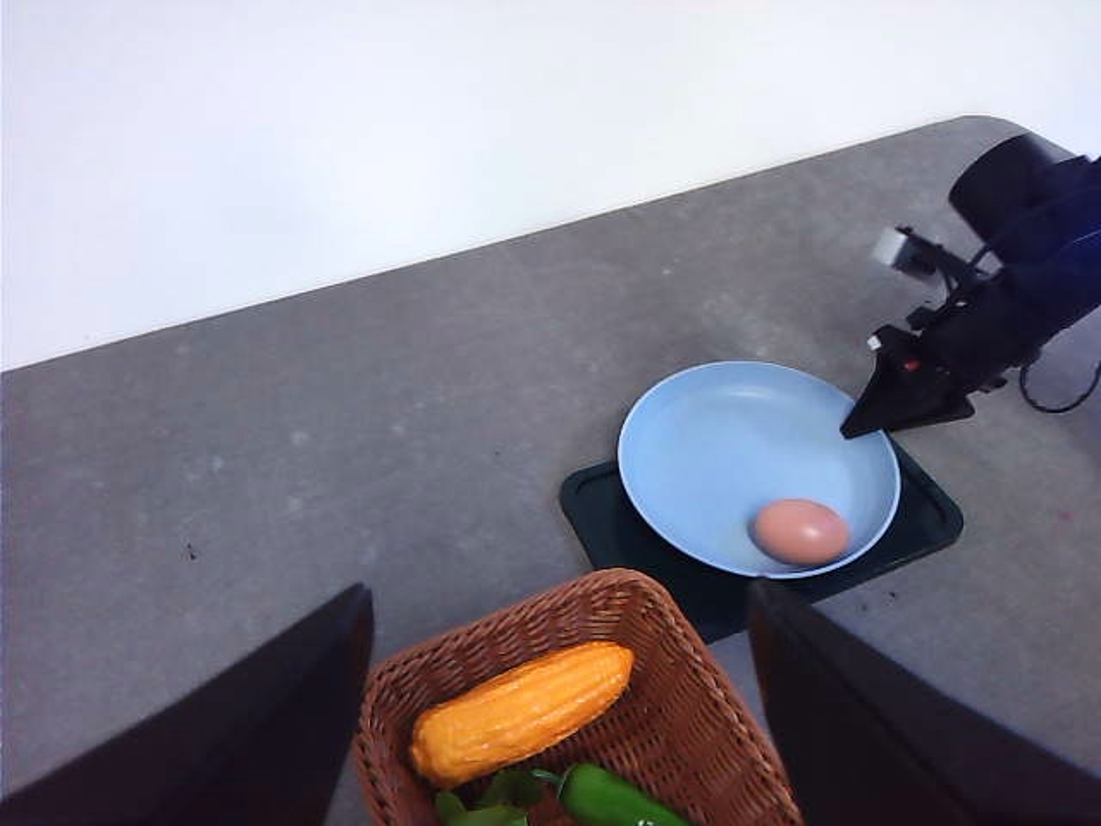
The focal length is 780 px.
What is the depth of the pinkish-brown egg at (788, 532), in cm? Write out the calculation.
Real span ≈ 6.5 cm
Edge pixels: (752, 532), (848, 532)
Span in the image = 848 − 752 = 96 px
Distance from the camera = focal length × real span / span in the image = 780 × 6.5 / 96 = 52.8 cm
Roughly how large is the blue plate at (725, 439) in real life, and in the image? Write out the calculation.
Real span ≈ 20.8 cm
Edge pixels: (622, 430), (894, 508)
Span in the image = √((894 − 622)² + (508 − 430)²) = 283 px
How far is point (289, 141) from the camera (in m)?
0.713
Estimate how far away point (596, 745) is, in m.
0.464
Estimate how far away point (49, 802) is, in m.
0.069
